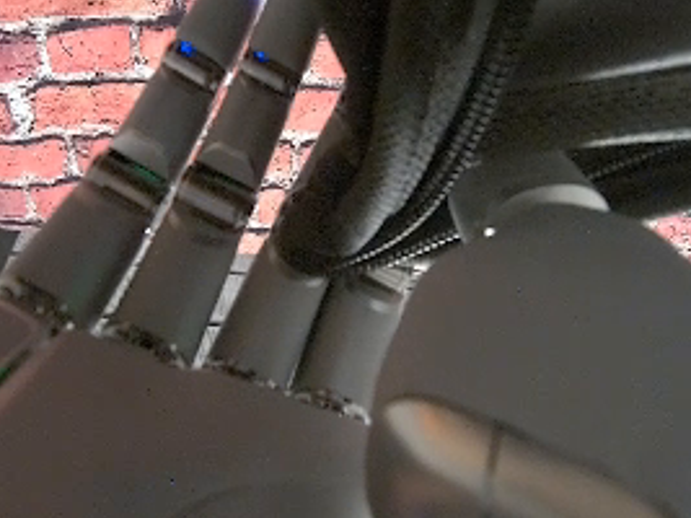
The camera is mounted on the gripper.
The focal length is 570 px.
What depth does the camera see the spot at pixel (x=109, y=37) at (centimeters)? About 61.4 cm.
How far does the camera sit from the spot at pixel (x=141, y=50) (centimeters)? About 63.4 cm.
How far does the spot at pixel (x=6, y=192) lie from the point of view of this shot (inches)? Its depth is about 28.8 in.
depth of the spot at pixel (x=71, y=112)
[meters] The spot at pixel (x=71, y=112) sits about 0.665 m away.
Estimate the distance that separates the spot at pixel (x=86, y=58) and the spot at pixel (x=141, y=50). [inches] Best guess: 2.4 in.
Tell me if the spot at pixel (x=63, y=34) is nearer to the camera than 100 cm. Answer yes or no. Yes.
